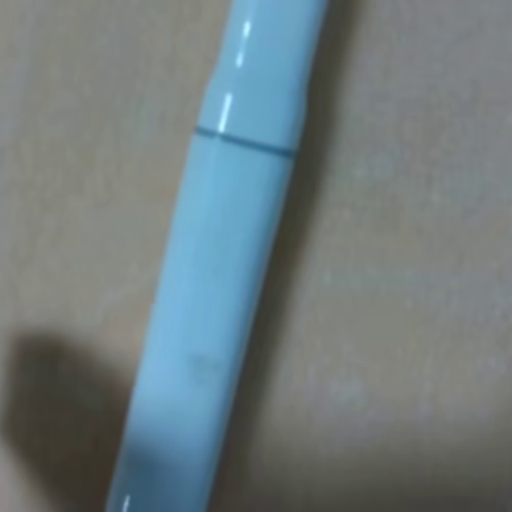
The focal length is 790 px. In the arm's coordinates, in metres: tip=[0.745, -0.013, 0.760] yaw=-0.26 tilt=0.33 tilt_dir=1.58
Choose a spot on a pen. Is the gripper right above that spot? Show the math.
Pen: pixel (227, 222)
Spot straight below the gripper: (269, 387)
Offset right in the picture: about -0.006 m
Offset up in the picture: about 0.029 m
Picture right, in the arm's axes = (cos(yaw), sin(yaw)) = (cos(-0.26), sin(-0.26)) = (0.966, -0.257)
Picture up, in the arm's axes = (-sin(yaw), cos(yaw)) = (0.257, 0.966)
Move = offset right * picture right + offset up * picture up = -0.006 * (0.966, -0.257) + 0.029 * (0.257, 0.966) = (0.002, 0.030) m
Target = tip + move = (0.745, -0.013) + (0.002, 0.030) = (0.747, 0.017) m
Length of the move = sqrt(0.002^2 + 0.030^2) = 0.030 m
Lined up (within 0.02 m)? 0.030 >= 0.02, so no
